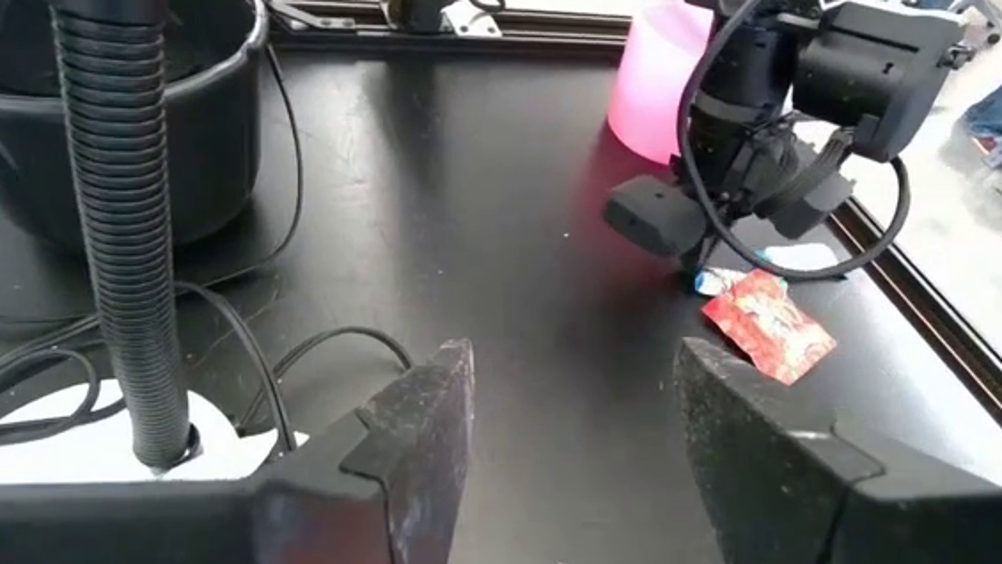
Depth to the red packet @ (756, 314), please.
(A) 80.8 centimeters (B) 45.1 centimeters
(B) 45.1 centimeters
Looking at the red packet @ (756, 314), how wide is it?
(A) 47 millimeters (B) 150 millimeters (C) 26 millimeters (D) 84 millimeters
(D) 84 millimeters
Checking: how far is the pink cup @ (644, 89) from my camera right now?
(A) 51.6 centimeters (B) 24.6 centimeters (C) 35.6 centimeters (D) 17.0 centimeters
(A) 51.6 centimeters
